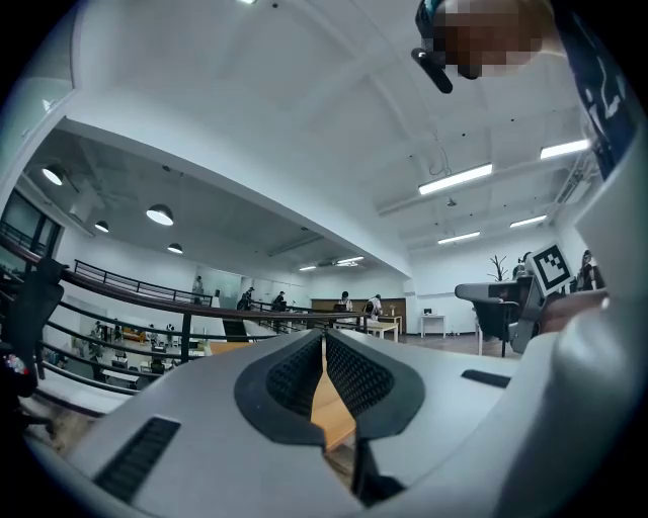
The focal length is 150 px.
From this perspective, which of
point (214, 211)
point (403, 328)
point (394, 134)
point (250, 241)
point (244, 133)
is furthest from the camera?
point (250, 241)

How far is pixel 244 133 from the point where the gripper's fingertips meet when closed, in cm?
224.3

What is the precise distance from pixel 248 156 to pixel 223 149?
29.1 centimetres

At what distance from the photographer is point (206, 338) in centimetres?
95.3

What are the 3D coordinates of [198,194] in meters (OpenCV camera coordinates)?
(-3.349, -1.672, 3.350)

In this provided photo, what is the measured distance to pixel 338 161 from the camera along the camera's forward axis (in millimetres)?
2712

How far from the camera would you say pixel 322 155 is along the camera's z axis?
2.492 m

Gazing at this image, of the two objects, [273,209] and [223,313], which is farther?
[273,209]

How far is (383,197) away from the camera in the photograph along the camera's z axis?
355.1 centimetres

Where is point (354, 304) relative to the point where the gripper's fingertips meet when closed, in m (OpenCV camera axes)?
(1.306, 1.883, 5.826)

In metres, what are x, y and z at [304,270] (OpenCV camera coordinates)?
(-0.873, 0.714, 7.403)

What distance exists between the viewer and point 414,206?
3.548 meters

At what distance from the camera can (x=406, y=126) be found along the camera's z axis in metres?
1.875

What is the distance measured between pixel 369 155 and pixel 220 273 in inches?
269.99

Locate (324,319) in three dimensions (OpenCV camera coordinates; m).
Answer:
(0.030, 0.806, 1.865)

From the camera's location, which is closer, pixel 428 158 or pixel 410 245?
pixel 428 158

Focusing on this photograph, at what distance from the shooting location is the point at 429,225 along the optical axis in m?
4.233

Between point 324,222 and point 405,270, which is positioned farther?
point 405,270

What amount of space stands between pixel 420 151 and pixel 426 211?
192.8 cm

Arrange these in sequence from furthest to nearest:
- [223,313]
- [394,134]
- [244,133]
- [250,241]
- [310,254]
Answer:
[310,254] > [250,241] > [394,134] > [244,133] > [223,313]

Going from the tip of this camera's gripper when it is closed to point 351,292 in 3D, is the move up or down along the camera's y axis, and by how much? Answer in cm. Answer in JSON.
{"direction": "down", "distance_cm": 146.5}

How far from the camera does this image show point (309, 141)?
2306mm

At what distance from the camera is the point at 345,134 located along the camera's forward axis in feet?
7.132

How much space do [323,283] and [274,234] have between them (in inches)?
118.71

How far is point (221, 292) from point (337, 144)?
6.815 m

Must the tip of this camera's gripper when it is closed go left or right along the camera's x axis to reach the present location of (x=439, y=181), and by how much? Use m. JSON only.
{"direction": "right", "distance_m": 1.826}

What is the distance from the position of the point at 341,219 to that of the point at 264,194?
1362 mm
